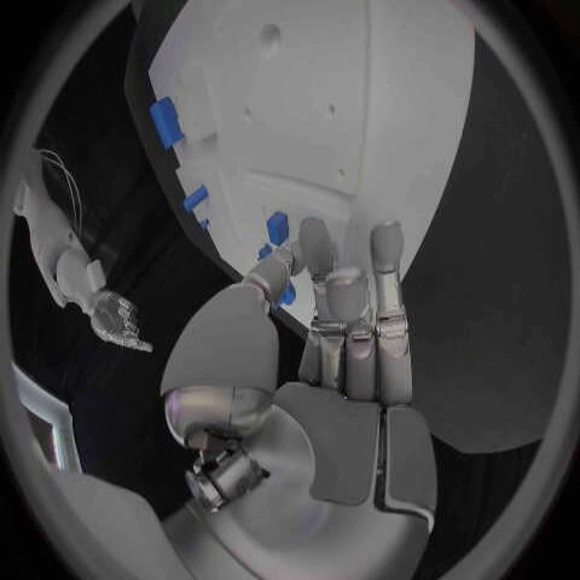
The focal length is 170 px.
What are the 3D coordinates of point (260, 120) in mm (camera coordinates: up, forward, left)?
(105, 99, 24)

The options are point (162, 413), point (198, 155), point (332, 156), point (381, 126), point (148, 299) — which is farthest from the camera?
point (148, 299)

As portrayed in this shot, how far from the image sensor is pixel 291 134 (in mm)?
96

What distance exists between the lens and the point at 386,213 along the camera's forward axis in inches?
3.97

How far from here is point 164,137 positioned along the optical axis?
152 millimetres

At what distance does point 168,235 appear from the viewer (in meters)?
1.155

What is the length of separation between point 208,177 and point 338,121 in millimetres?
184

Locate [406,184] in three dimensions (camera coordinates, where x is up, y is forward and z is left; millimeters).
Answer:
(53, 80, -71)

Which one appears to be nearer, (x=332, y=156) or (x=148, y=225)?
(x=332, y=156)

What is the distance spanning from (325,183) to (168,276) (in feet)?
4.048

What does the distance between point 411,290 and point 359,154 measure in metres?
0.108

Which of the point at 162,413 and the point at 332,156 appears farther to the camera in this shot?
the point at 162,413

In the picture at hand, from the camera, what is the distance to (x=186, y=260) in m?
1.016

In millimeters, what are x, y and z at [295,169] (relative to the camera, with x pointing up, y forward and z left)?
(73, 113, -2)

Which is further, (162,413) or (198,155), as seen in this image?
(162,413)

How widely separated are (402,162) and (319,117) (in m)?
0.055

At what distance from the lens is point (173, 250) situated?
1.094 meters

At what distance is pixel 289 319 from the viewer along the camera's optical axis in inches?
14.42

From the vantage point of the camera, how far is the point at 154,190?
0.900 metres

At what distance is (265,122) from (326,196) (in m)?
0.067

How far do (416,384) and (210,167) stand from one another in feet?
1.334

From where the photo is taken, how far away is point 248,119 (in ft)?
0.341

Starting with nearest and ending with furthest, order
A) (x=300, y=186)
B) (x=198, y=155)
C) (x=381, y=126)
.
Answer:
(x=381, y=126) → (x=300, y=186) → (x=198, y=155)
